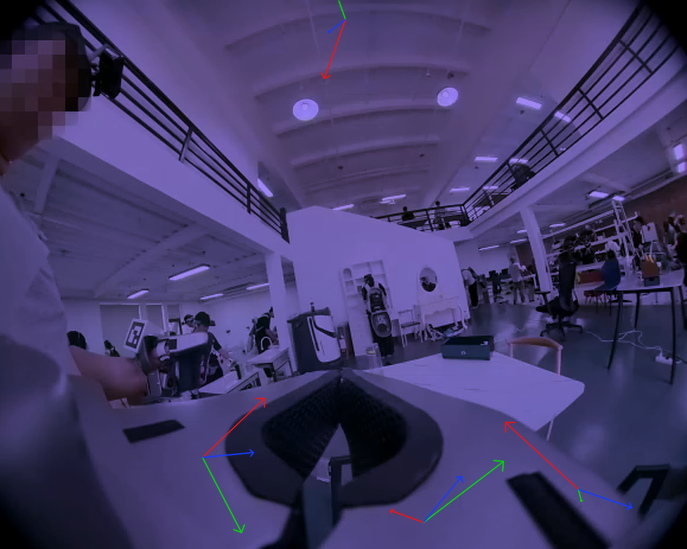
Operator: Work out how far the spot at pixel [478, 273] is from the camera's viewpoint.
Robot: about 6.11 m
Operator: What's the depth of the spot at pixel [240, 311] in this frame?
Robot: about 6.45 m
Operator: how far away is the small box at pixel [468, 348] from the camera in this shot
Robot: about 0.68 m
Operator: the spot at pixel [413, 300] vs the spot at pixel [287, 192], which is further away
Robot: the spot at pixel [287, 192]
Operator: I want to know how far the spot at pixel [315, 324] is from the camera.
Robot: about 2.68 m
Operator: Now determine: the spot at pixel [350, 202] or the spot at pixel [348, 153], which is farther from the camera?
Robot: the spot at pixel [350, 202]
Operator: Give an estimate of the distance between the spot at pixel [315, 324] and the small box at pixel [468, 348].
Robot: about 2.28 m
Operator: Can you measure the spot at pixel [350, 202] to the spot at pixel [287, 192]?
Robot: about 3.72 m
